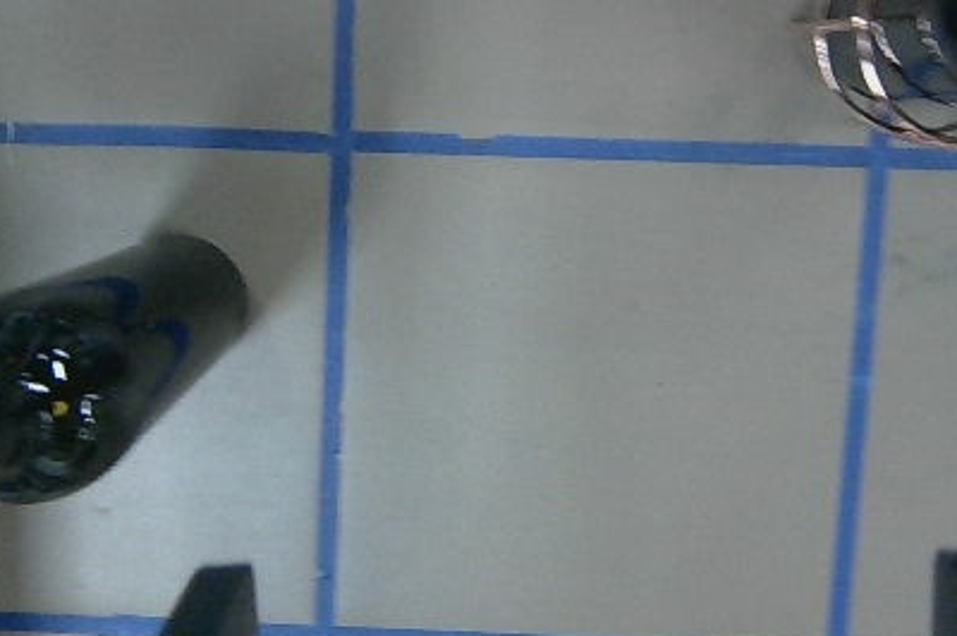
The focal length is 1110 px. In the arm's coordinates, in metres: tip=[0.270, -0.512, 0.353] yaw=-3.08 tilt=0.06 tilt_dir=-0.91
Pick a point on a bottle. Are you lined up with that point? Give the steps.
Bottle: at (56, 374)
Where the gripper would land: (558, 263)
Gap right in the image ≈ -0.160 m
Gap up in the image ≈ -0.010 m
Image right, in the arm's axes = (cos(yaw), sin(yaw)) = (cos(-3.08), sin(-3.08)) = (-0.998, -0.062)
Image up, in the arm's axes = (-sin(yaw), cos(yaw)) = (0.062, -0.998)
Move = gap right · image right + gap up · image up = -0.160 · (-0.998, -0.062) + (-0.010) · (0.062, -0.998) = (0.159, 0.020) m
Goal = tip + move = (0.270, -0.512) + (0.159, 0.020) = (0.429, -0.492) m
Length of the move = √(0.159² + 0.020²) = 0.160 m
Lined up (within 0.02 m)? 0.160 ≥ 0.02, so no
